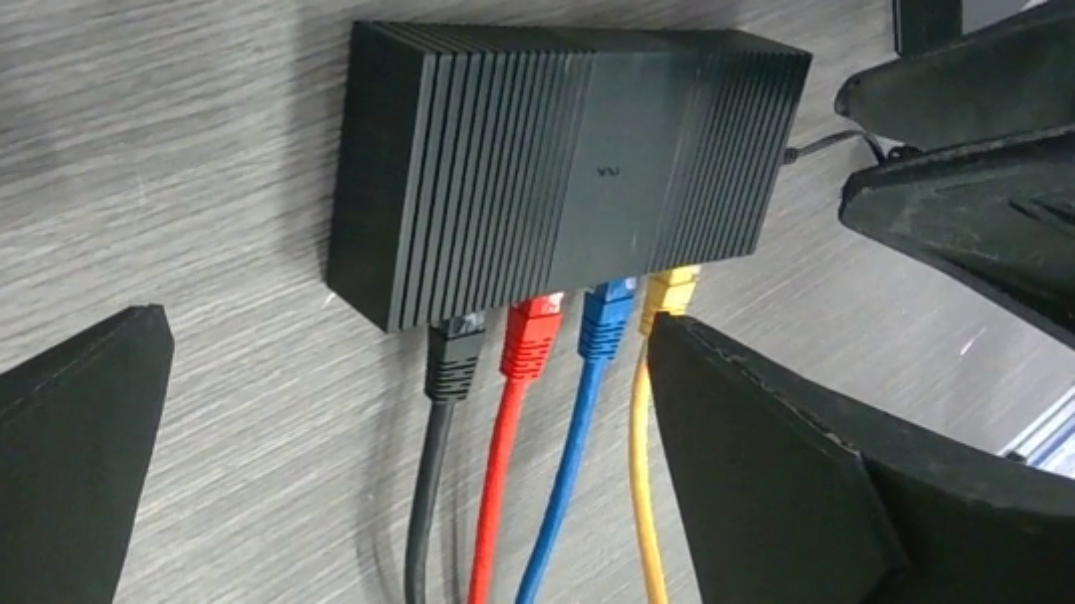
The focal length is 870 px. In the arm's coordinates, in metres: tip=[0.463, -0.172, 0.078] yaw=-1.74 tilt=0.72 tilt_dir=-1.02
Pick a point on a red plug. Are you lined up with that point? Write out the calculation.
Red plug: at (536, 316)
Going straight down, the gripper lands at: (255, 201)
Offset right in the picture ≈ 0.074 m
Offset up in the picture ≈ -0.046 m
Picture right, in the arm's axes = (cos(yaw), sin(yaw)) = (cos(-1.74), sin(-1.74)) = (-0.168, -0.986)
Picture up, in the arm's axes = (-sin(yaw), cos(yaw)) = (0.986, -0.168)
Move = offset right × picture right + offset up × picture up = 0.074 × (-0.168, -0.986) + (-0.046) × (0.986, -0.168) = (-0.058, -0.065) m
New position = tip + move = (0.463, -0.172) + (-0.058, -0.065) = (0.405, -0.237) m
Length of the move = √((-0.058)² + (-0.065)²) = 0.087 m
Lined up (within 0.02 m)? 0.087 ≥ 0.02, so no
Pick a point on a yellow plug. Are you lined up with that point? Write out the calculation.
Yellow plug: at (672, 285)
Going straight down, the gripper lands at: (255, 201)
Offset right in the picture ≈ 0.131 m
Offset up in the picture ≈ -0.055 m
Picture right, in the arm's axes = (cos(yaw), sin(yaw)) = (cos(-1.74), sin(-1.74)) = (-0.168, -0.986)
Picture up, in the arm's axes = (-sin(yaw), cos(yaw)) = (0.986, -0.168)
Move = offset right × picture right + offset up × picture up = 0.131 × (-0.168, -0.986) + (-0.055) × (0.986, -0.168) = (-0.076, -0.120) m
New position = tip + move = (0.463, -0.172) + (-0.076, -0.120) = (0.387, -0.292) m
Length of the move = √((-0.076)² + (-0.120)²) = 0.142 m
Lined up (within 0.02 m)? 0.142 ≥ 0.02, so no
